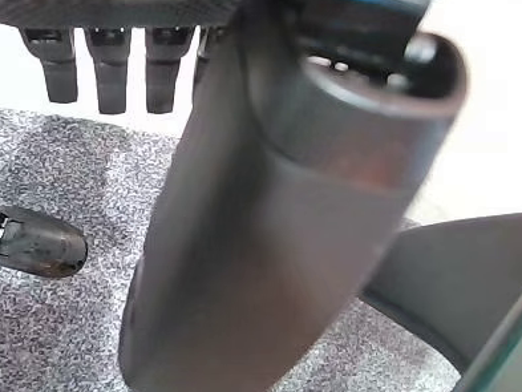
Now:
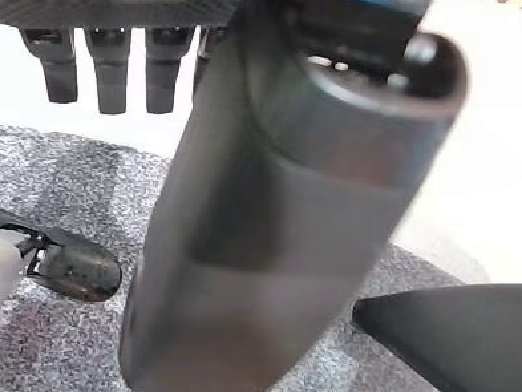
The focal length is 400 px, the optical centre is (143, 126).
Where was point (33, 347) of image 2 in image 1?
[0, 329]
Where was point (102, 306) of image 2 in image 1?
[70, 281]
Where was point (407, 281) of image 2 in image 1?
hidden
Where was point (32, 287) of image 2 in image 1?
out of view
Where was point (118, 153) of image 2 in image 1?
[76, 126]
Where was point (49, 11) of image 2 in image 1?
on the gripper
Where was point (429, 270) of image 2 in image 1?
hidden
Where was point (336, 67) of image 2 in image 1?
on the gripper
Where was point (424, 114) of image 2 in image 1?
on the gripper
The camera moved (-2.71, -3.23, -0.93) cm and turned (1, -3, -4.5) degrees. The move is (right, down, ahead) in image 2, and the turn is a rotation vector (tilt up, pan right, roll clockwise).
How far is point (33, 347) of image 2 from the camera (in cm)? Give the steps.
In image 1: (0, 329)
Lens distortion: small
Corrected for the turn = (0, 329) rotated by (-1, 3, 4.5) degrees = (7, 323)
Disparity in x = 7 − 33 = -26 px
Pixels from centre = 7 − 143 = -136 px
Depth = (focal length × move right − pixels from centre × move ahead) / disparity = (400 × (-2.71) − (-136) × (-0.93)) / (-26) = (-1084 − 126.48) / (-26) = -1210.48 / (-26) = 46.6 cm
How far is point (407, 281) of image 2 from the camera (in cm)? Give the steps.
In image 1: hidden, so can't triangulate
Depth ≈ 57.1 cm
